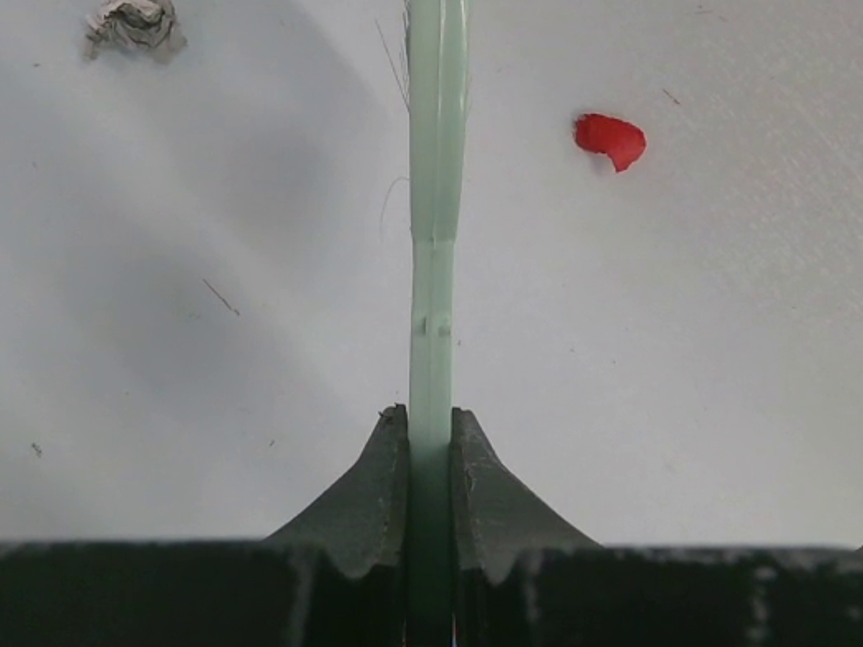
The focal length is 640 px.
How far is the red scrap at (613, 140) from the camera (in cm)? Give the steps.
Physical span ≈ 3.3 cm
Edges: (579, 119), (639, 157)
Span in pixels = √((639 − 579)² + (157 − 119)²) = 71 px
Depth = focal length × physical span / span in pixels = 640 × 3.3 / 71 = 29.7 cm
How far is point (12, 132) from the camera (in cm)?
32.2
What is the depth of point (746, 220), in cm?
30.2
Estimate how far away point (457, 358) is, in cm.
32.4
